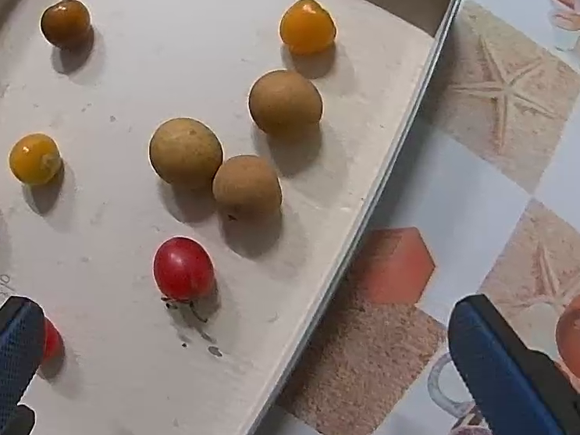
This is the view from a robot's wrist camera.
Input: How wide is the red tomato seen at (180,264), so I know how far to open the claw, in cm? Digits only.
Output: 2.1
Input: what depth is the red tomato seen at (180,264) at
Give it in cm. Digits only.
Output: 16.5
